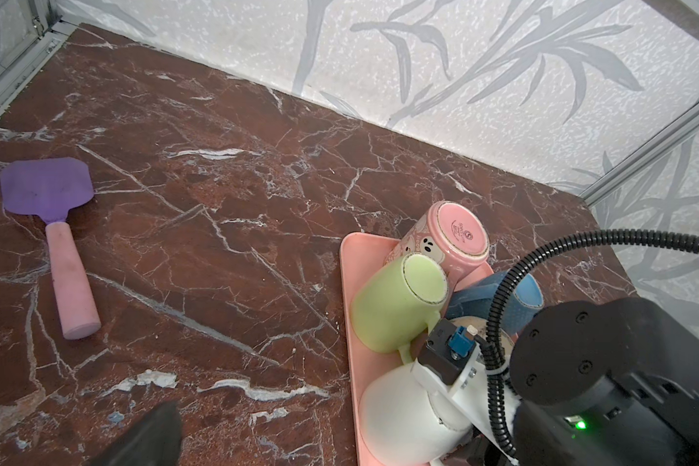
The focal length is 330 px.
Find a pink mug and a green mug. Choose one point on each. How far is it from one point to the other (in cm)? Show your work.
Pink mug: at (448, 233), depth ≈ 37.6 cm
Green mug: at (399, 302), depth ≈ 33.6 cm
Difference across the image ≈ 9.0 cm
Depth difference = 37.6 - 33.6 = 4.0 cm
Distance = sqrt(difference across the image^2 + depth difference^2) = sqrt(9.0^2 + 4.0^2) = 9.8 cm
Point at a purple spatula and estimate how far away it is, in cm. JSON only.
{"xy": [43, 186], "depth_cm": 32.4}
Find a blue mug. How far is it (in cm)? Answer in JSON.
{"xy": [471, 302], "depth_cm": 41.9}
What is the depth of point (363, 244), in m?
0.47
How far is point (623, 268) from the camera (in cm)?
74.9
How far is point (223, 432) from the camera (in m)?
0.29
